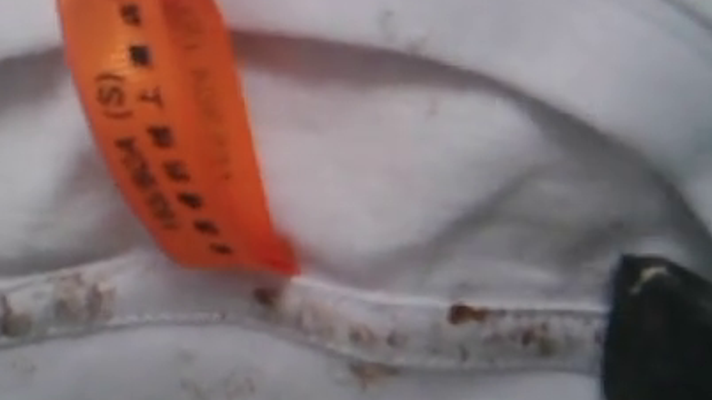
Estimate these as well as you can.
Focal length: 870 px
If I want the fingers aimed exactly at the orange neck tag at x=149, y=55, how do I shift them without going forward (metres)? left by 0.015 m, up by 0.041 m
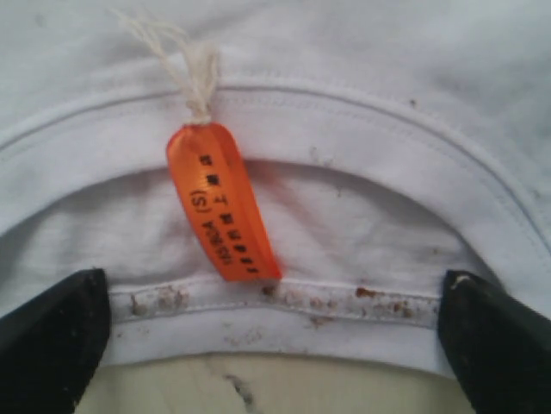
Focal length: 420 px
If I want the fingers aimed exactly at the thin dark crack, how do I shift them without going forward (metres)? left by 0.012 m, down by 0.030 m
